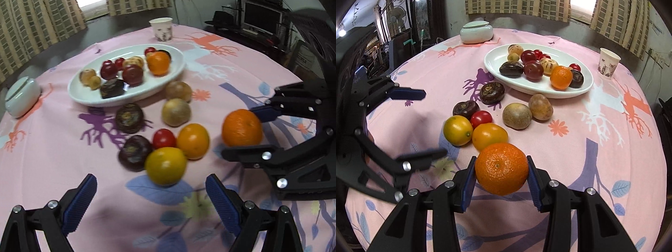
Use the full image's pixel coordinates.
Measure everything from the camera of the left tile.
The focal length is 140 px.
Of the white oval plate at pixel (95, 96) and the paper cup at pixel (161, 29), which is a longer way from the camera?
The paper cup
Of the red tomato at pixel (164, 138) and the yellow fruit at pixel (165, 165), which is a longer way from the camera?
The red tomato
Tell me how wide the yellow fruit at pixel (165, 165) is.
40 millimeters
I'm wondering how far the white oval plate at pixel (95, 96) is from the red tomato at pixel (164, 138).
177 millimeters
